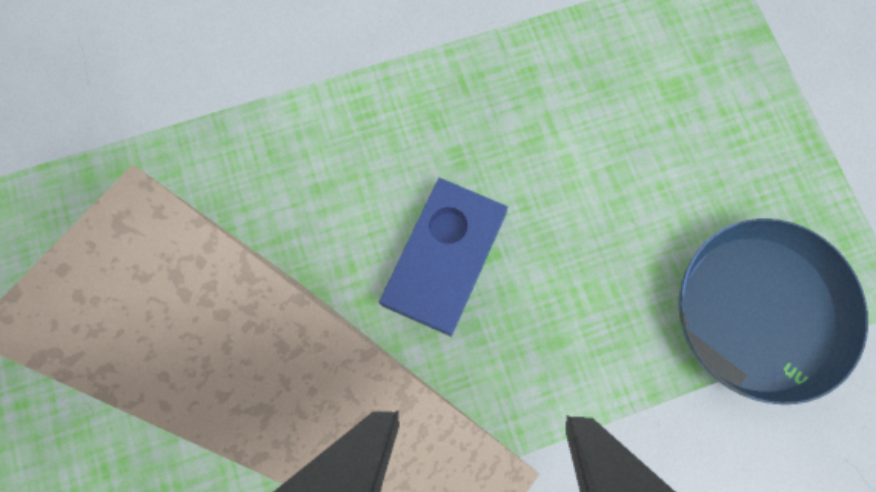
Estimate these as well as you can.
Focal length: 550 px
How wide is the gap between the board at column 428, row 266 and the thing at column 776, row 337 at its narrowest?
Approx. 9 centimetres
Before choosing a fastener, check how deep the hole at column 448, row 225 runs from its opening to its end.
Approx. 1 centimetre
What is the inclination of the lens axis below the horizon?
Approx. 74 degrees
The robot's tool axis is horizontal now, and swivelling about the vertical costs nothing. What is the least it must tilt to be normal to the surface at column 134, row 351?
Approx. 45 degrees
